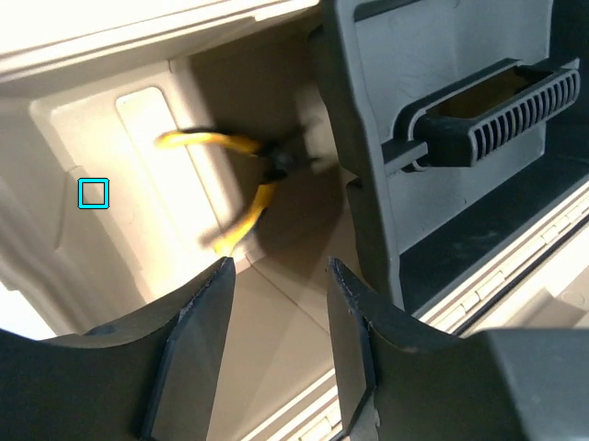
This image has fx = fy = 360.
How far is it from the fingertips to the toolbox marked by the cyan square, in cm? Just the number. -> 19
